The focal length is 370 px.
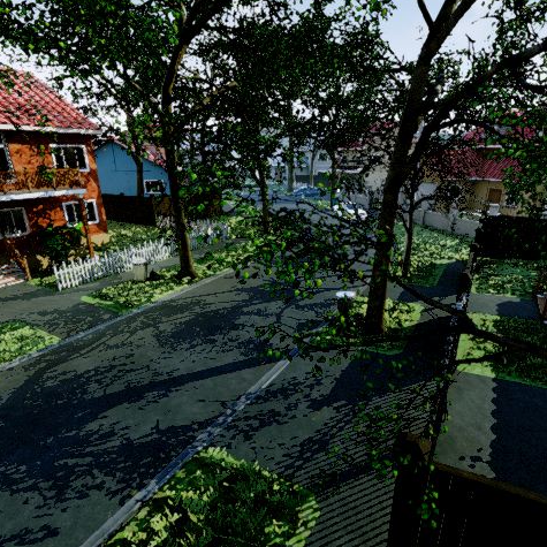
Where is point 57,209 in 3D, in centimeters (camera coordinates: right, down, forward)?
(-1190, -346, 2127)

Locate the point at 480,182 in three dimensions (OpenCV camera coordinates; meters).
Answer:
(20.03, -8.65, 35.20)

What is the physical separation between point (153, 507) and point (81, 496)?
136 centimetres

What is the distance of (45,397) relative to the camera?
923 cm

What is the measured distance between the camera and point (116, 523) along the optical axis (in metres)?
5.87

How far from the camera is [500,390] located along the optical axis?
8.66 meters

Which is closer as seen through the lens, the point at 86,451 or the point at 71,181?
the point at 86,451

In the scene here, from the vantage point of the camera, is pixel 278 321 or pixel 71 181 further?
pixel 71 181

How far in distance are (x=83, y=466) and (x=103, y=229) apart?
63.0 feet

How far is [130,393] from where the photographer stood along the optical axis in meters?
9.31

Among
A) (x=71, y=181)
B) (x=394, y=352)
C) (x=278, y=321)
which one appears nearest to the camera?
(x=394, y=352)

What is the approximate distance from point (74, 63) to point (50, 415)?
818 cm

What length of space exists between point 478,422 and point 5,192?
1922 centimetres

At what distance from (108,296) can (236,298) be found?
535 centimetres

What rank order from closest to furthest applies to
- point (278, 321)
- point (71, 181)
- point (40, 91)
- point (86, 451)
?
point (86, 451) < point (278, 321) < point (71, 181) < point (40, 91)

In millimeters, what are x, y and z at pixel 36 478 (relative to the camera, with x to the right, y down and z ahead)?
(-4406, 3840, 6850)

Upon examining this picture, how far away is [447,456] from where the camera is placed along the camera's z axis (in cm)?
680

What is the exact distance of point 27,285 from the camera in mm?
16895

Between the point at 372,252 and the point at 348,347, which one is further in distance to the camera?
the point at 372,252

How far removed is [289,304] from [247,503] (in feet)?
30.1

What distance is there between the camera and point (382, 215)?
1095 centimetres

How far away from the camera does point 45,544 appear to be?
5628 mm

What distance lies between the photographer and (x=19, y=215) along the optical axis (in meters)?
19.8
